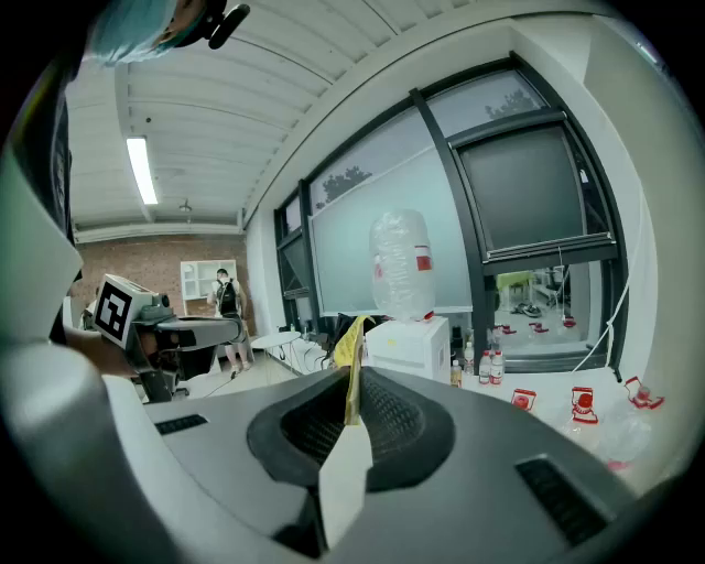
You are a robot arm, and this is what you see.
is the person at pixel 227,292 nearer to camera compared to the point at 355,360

nope

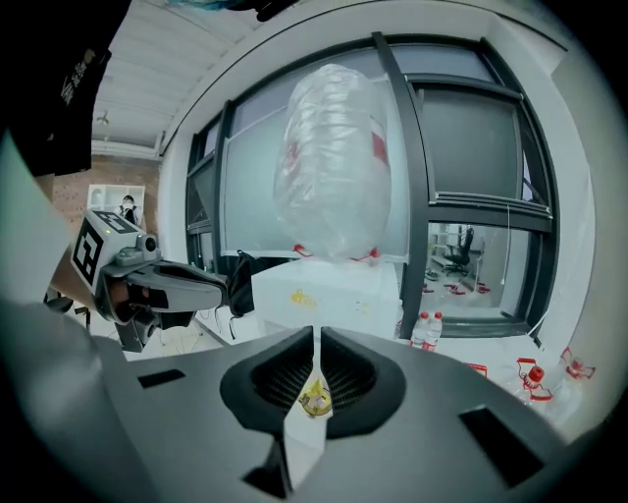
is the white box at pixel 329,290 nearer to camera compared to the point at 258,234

yep

